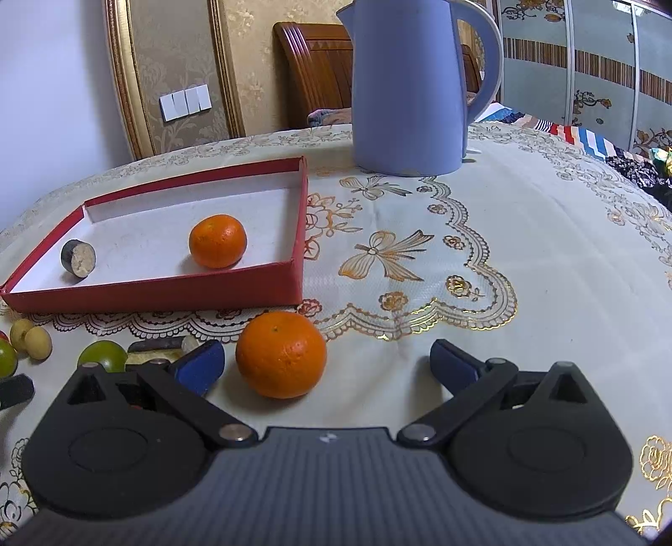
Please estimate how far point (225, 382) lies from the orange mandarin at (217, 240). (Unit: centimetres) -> Estimated: 10.3 cm.
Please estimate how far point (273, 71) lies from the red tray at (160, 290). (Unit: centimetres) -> Estimated: 118.7 cm.
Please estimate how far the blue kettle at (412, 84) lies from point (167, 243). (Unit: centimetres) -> Estimated: 30.5 cm.
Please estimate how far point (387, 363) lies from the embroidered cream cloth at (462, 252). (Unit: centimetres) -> Estimated: 11.4 cm.
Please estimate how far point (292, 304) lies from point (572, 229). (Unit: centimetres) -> Estimated: 26.5 cm.
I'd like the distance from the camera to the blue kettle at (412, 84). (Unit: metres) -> 0.295 m.
